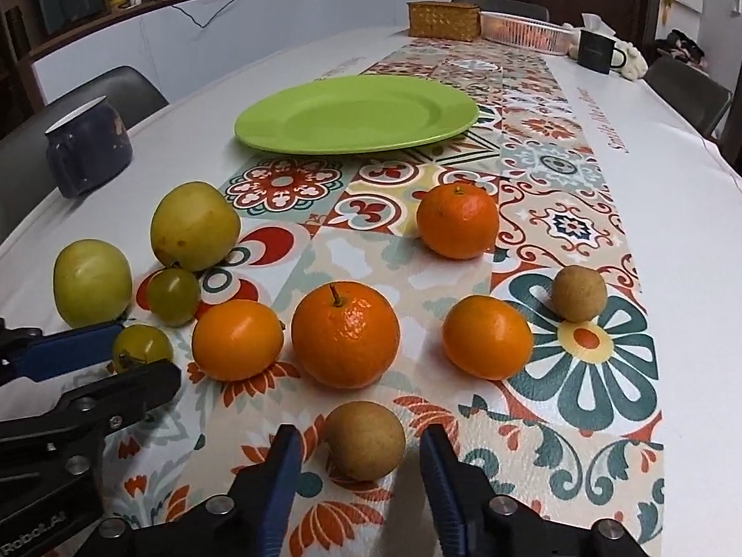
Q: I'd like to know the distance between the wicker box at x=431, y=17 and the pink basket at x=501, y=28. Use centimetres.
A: 17.5 cm
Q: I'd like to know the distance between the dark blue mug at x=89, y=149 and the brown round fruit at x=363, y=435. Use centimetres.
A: 37.3 cm
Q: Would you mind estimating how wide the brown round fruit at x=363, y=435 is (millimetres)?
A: 24 mm
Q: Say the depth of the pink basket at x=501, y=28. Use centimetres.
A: 62.7 cm
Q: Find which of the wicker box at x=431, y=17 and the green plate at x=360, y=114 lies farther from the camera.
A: the wicker box
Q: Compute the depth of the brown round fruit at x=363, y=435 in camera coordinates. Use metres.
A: 0.109 m
